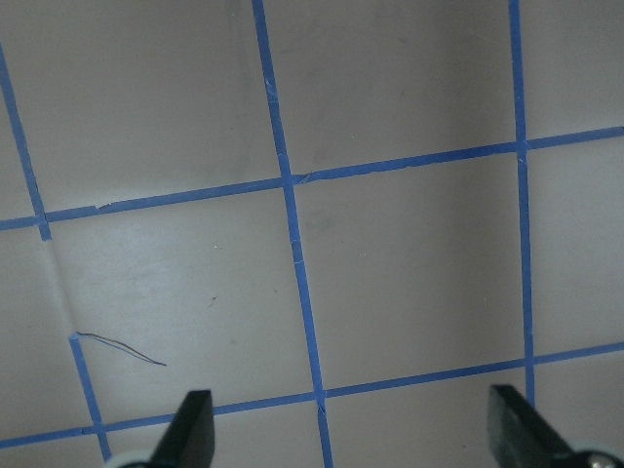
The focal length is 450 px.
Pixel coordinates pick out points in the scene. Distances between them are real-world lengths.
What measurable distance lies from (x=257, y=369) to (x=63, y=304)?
213 millimetres

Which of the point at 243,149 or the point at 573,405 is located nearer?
the point at 243,149

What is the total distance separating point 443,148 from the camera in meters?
0.453

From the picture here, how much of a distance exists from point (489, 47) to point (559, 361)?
351 millimetres

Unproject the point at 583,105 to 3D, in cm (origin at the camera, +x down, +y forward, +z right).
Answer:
(-13.0, 45.0, 27.0)

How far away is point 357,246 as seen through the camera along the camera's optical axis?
1.544 ft

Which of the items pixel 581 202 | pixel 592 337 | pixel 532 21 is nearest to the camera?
pixel 532 21

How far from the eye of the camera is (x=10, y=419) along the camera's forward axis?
1.614ft

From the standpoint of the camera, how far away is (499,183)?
1.520ft

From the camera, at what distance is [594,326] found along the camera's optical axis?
1.656 ft

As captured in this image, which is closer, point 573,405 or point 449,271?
point 449,271

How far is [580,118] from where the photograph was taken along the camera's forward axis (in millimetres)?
453

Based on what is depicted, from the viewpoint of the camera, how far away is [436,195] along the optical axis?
1.519ft

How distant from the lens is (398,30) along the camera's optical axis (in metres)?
0.426

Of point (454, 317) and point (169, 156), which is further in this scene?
point (454, 317)

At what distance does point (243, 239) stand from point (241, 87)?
0.149 metres

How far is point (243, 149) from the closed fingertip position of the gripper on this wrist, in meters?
0.327

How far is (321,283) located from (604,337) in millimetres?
328

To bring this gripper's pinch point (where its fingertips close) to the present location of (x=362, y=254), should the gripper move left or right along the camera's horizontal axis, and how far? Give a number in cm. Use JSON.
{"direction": "right", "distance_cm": 3.9}

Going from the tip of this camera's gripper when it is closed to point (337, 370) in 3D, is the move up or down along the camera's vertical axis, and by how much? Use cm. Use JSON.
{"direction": "down", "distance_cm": 9.2}

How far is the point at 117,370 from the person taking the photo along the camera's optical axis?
19.15 inches

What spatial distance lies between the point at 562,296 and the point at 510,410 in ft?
1.399

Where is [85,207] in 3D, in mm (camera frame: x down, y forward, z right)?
(-28, 447, -225)

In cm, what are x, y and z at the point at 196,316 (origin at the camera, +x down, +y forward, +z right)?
(8.5, 47.8, -12.3)

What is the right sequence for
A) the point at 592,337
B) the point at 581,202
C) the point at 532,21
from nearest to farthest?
1. the point at 532,21
2. the point at 581,202
3. the point at 592,337

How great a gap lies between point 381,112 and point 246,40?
145 millimetres

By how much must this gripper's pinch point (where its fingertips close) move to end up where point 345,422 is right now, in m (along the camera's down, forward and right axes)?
(0.155, 0.355, 0.025)
